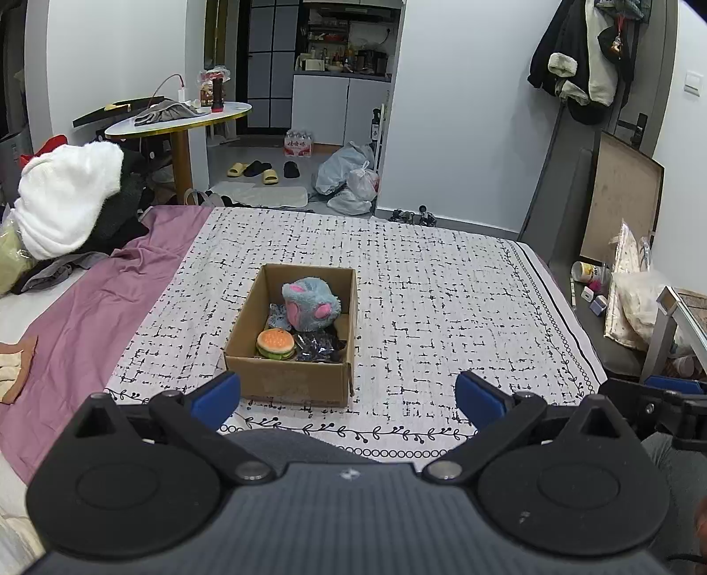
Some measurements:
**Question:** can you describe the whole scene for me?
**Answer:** it's a lived-in room with a big patterned cloth spread out in the middle and an open cardboard box of soft-looking items sitting on it. clothes and bedding are piled on the left, jackets hang on the right, and a kitchen area is visible through the doorway at the back. two black gripper parts with blue pads stick in from the bottom.

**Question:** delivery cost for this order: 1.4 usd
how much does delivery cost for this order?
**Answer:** 1.4 usd

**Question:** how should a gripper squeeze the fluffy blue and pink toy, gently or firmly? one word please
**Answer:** gently

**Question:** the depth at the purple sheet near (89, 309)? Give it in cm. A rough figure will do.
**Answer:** 51 centimeters

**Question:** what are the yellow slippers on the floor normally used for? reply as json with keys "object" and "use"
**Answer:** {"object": "yellow slippers", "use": "wearing on your feet indoors"}

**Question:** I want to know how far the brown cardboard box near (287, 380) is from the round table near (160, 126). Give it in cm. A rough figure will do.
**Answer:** 88 centimeters

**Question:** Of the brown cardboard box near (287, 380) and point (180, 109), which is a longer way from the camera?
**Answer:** point (180, 109)

